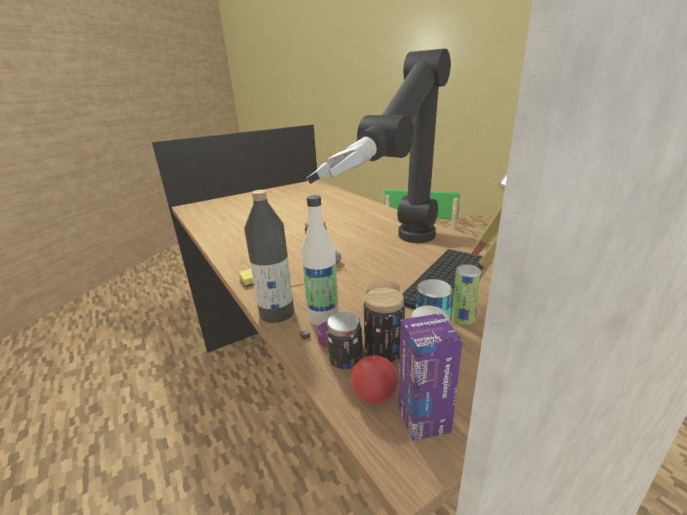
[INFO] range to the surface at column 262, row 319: 35.0 inches.
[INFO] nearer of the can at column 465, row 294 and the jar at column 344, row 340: The jar.
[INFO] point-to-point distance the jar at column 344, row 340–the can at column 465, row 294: 11.6 inches.
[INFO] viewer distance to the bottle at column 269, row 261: 31.8 inches.
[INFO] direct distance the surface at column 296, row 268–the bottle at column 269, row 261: 12.9 inches.
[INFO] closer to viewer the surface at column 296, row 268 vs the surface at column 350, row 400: The surface at column 350, row 400.
